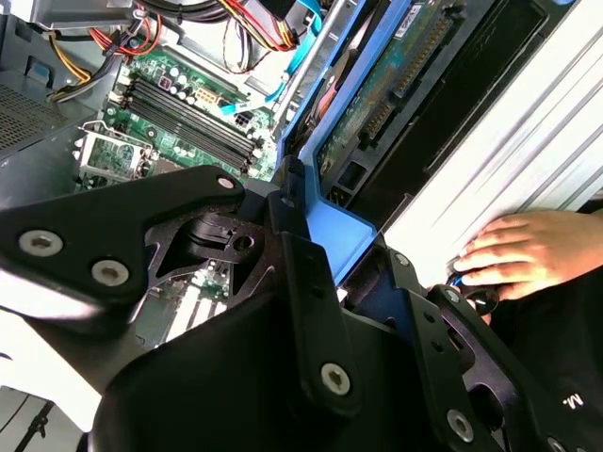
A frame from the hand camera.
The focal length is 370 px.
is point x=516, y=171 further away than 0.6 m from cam No
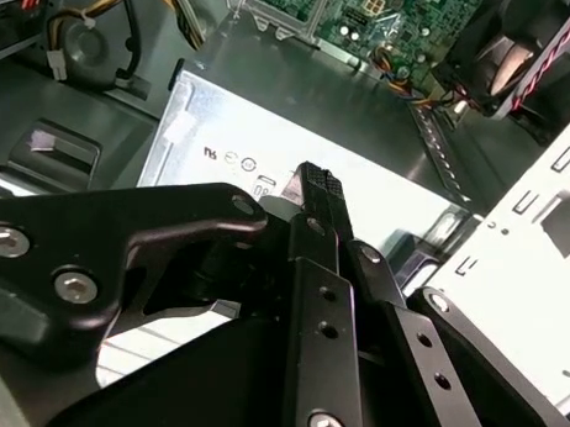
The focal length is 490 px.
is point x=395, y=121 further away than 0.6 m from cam No
